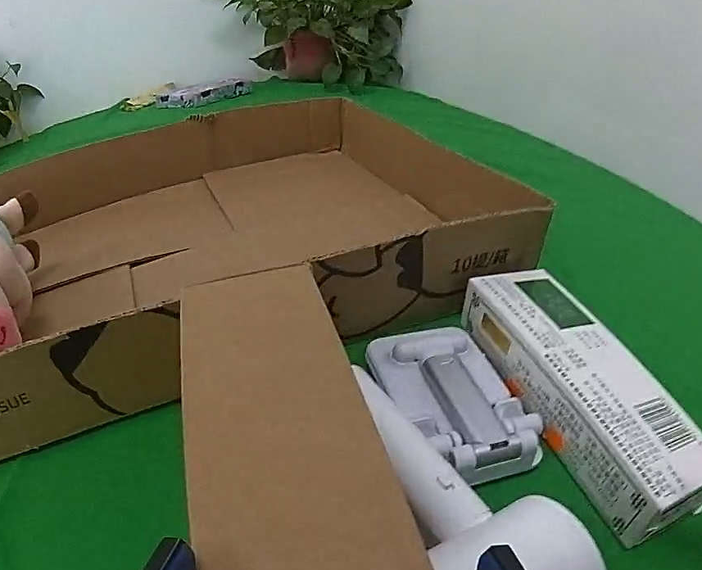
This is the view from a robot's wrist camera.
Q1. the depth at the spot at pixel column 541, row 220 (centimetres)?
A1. 30.7

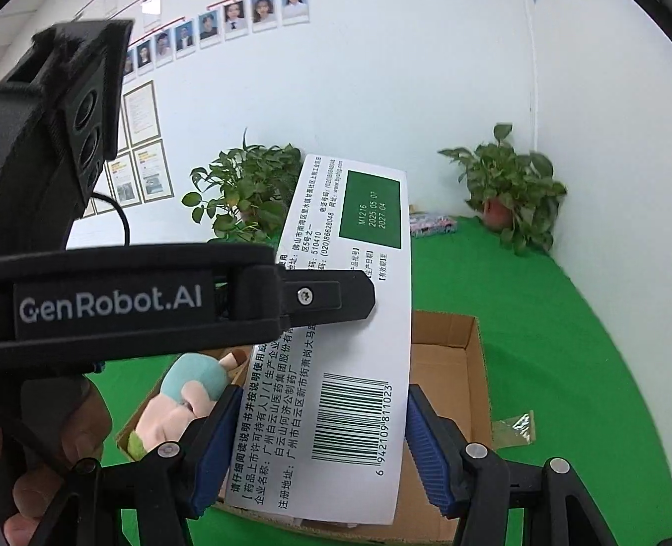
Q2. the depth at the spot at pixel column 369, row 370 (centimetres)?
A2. 10.3

